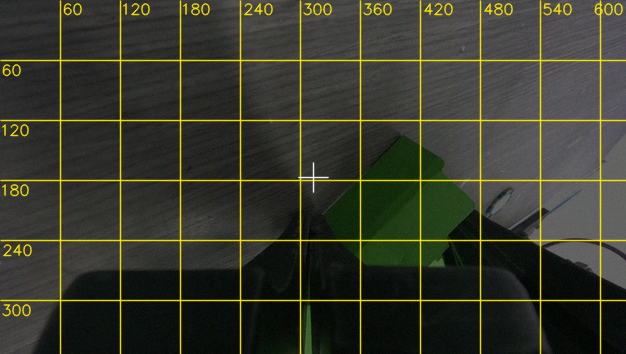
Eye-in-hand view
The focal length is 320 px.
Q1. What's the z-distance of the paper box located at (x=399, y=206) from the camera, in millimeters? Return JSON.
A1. {"result_mm": 140}

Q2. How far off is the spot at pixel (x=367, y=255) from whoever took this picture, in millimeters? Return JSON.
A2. {"result_mm": 140}

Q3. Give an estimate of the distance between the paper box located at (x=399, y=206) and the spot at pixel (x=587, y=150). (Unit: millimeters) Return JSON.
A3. {"result_mm": 470}

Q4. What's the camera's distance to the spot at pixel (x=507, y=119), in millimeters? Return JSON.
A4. {"result_mm": 217}

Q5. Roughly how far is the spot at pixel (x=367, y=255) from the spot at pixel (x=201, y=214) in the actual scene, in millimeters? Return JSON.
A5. {"result_mm": 72}

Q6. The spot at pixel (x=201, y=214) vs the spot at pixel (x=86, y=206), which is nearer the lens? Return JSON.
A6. {"result": "spot at pixel (x=86, y=206)"}

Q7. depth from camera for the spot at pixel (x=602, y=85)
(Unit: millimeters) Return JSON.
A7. {"result_mm": 293}

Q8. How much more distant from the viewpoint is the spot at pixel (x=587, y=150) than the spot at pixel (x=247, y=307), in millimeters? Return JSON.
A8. {"result_mm": 412}

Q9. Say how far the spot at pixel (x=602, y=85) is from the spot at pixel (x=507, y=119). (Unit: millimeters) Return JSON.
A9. {"result_mm": 162}

